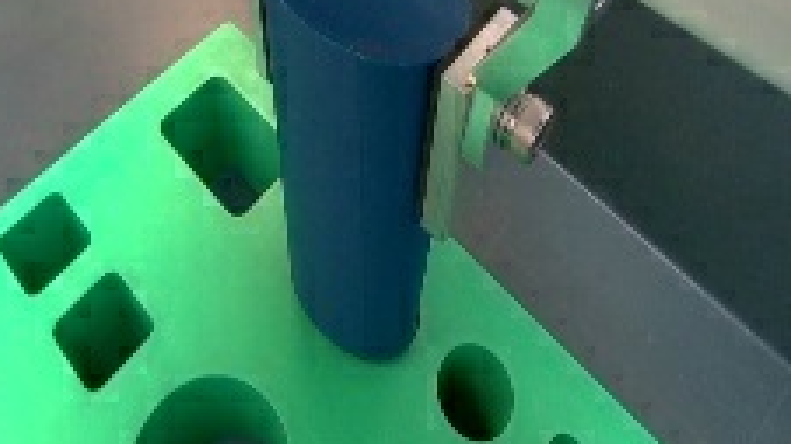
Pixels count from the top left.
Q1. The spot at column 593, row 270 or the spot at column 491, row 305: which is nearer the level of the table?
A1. spot at column 593, row 270

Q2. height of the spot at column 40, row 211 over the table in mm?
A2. 46

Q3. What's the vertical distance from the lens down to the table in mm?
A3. 225

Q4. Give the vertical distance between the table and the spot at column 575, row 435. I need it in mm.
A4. 48

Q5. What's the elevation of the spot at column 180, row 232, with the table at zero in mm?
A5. 49

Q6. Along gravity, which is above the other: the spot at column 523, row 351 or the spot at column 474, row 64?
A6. spot at column 474, row 64

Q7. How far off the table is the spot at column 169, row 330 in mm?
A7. 49

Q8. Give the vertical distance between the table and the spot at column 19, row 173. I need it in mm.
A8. 0

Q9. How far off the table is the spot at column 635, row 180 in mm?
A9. 17

